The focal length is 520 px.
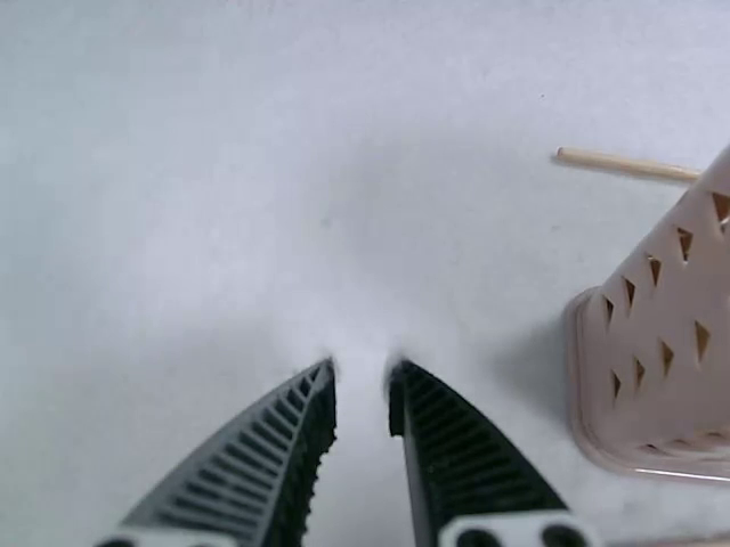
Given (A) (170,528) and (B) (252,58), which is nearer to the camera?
(A) (170,528)

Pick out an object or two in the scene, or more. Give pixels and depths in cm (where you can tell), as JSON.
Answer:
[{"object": "single chopstick", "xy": [627, 165], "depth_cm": 23.3}, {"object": "basket", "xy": [650, 342]}]

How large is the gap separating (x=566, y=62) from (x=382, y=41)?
0.296ft

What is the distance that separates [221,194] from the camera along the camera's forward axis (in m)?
0.23

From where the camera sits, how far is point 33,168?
228 mm

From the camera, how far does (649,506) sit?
7.42 inches

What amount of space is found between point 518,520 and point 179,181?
0.20 metres

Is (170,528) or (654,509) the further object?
(654,509)

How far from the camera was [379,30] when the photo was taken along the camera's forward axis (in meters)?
0.26

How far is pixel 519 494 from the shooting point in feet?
0.29

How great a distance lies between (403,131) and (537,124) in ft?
0.21

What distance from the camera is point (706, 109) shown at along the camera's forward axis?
0.25 metres

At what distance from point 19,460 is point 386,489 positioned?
0.13 meters

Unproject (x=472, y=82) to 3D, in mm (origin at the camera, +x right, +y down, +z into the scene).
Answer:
(57, -89, 250)

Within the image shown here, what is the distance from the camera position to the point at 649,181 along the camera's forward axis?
0.764 feet

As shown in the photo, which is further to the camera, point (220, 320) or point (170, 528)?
point (220, 320)

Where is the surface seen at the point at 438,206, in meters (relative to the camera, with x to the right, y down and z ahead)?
(0.037, -0.026, 0.227)

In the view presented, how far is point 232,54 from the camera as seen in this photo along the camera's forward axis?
25.2cm
